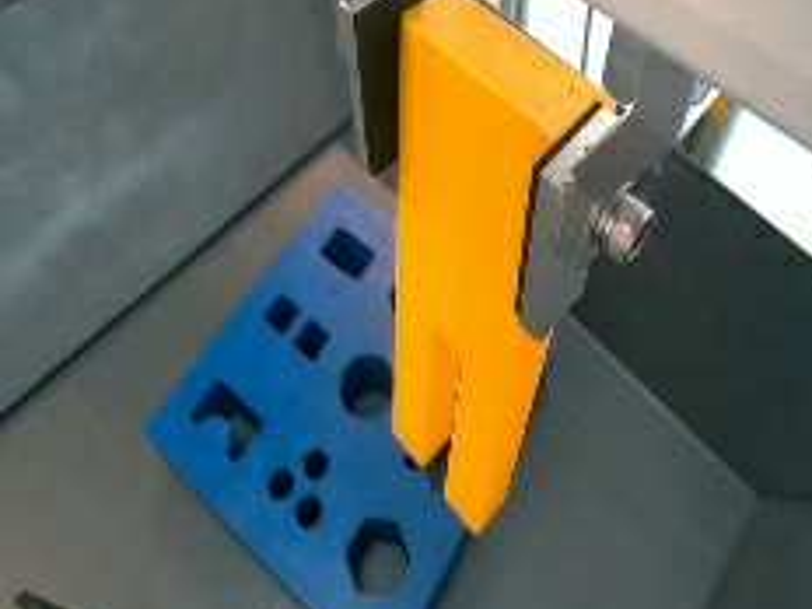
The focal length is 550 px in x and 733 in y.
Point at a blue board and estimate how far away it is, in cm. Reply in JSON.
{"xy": [281, 425], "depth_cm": 40.7}
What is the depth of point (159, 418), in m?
0.408
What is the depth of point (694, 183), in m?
0.390
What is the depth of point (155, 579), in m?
0.409
